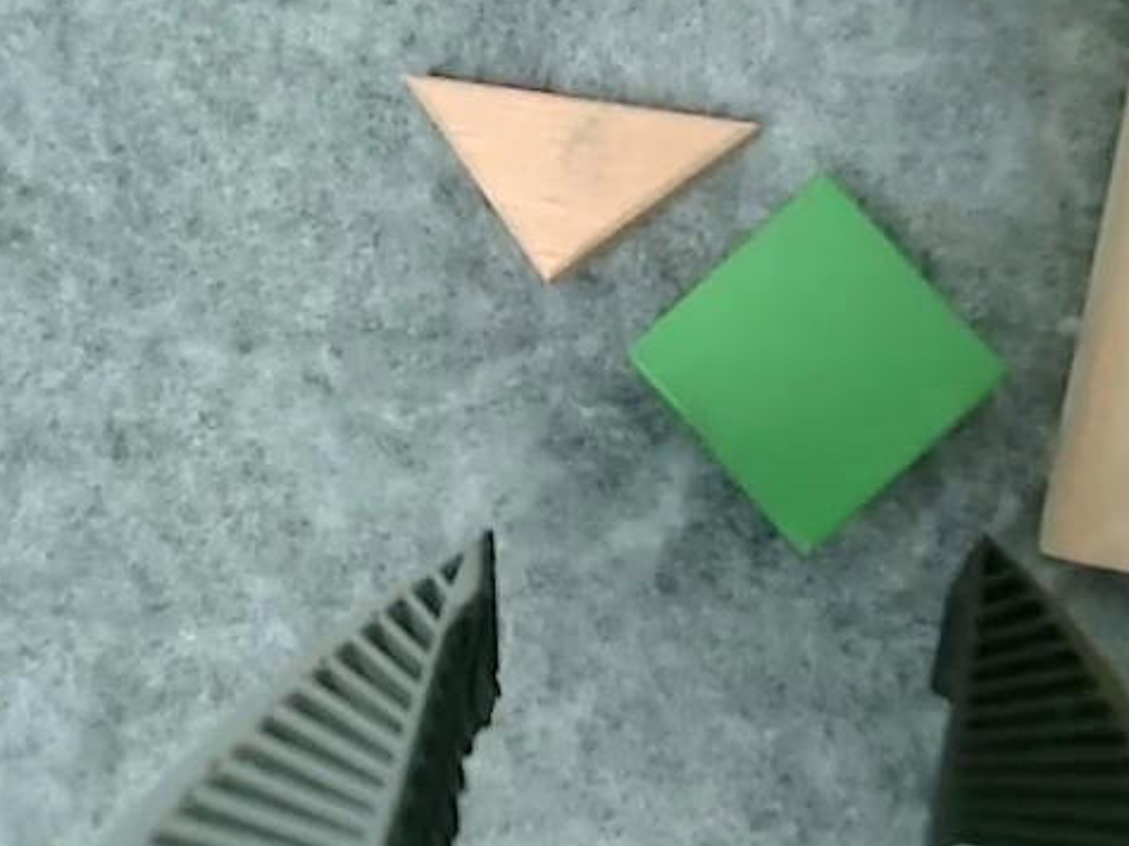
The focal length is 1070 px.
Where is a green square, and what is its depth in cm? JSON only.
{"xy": [818, 356], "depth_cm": 14.1}
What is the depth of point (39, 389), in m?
0.17
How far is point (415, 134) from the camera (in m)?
0.16
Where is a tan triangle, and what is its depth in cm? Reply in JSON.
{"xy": [572, 163], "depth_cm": 14.8}
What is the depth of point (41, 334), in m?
0.17
